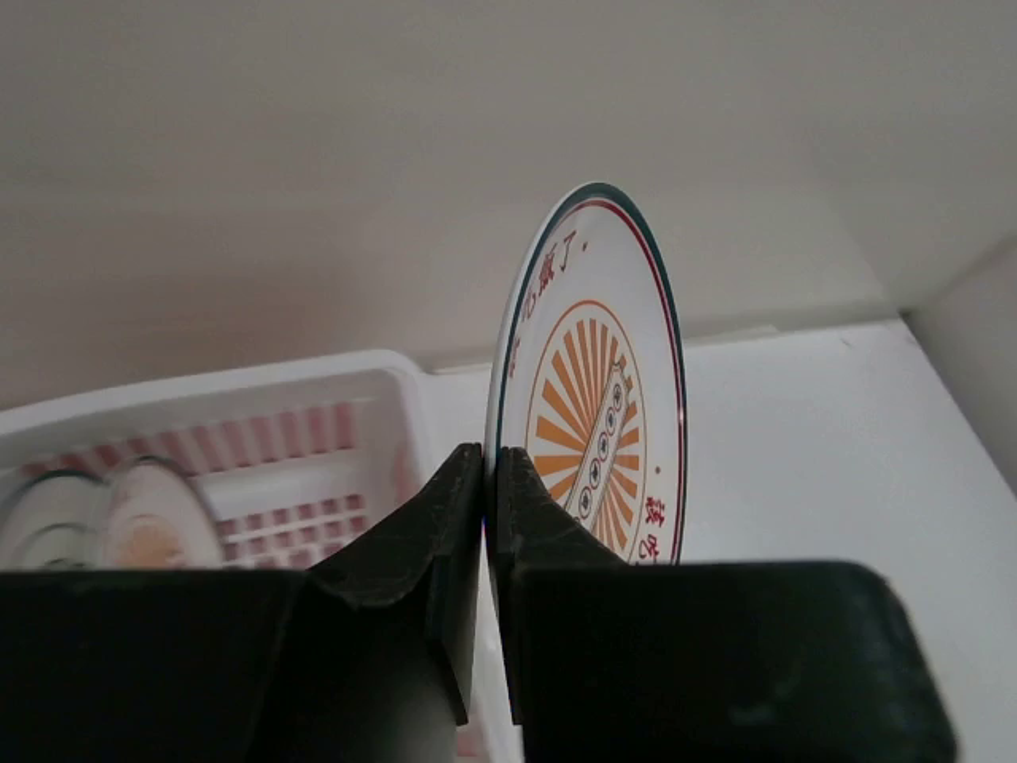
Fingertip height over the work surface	15.8 inches
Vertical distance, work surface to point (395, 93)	12.2 inches
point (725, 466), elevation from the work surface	0.0 inches
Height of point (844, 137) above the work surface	11.1 inches
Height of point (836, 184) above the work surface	9.1 inches
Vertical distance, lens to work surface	21.1 inches
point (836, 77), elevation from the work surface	13.0 inches
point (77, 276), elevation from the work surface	6.6 inches
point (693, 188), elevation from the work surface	9.1 inches
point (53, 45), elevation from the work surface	12.9 inches
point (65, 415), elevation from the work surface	5.8 inches
